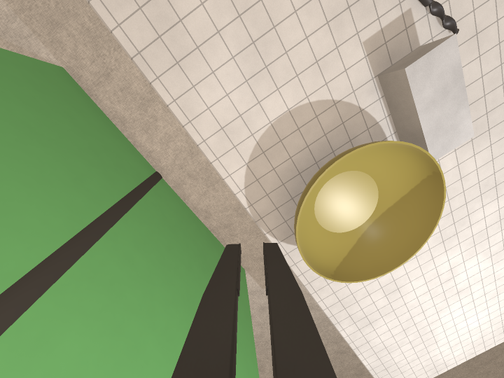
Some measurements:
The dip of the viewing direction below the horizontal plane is 69°.
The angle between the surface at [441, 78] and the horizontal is 0°.
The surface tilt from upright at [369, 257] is 36°.
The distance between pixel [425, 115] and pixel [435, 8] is 0.102m.
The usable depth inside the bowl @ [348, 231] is 0.048m.
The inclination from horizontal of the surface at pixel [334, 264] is 55°.
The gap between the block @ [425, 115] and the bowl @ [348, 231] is 0.011m.
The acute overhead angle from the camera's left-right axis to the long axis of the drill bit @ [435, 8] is 30°.
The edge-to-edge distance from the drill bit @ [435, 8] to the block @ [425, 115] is 0.023m.
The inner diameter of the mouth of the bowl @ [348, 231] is 0.167m.
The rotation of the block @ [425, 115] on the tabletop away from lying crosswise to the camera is 56°.
